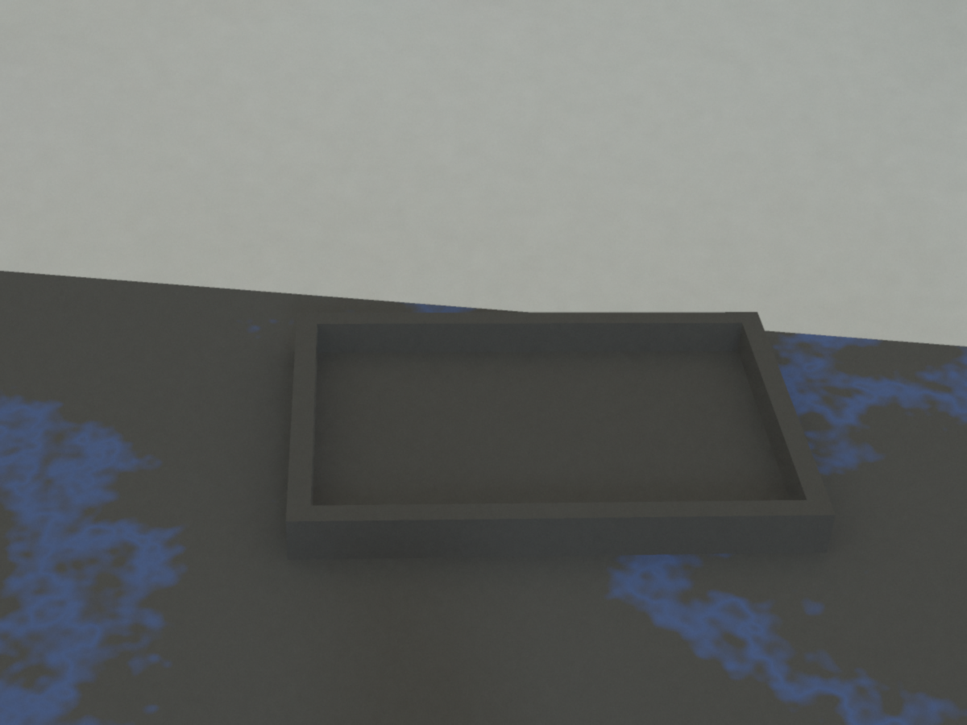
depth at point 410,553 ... 20 inches
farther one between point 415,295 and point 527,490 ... point 415,295
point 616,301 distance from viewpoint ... 93 inches
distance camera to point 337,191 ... 103 inches
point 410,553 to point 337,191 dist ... 85 inches
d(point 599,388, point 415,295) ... 71 inches
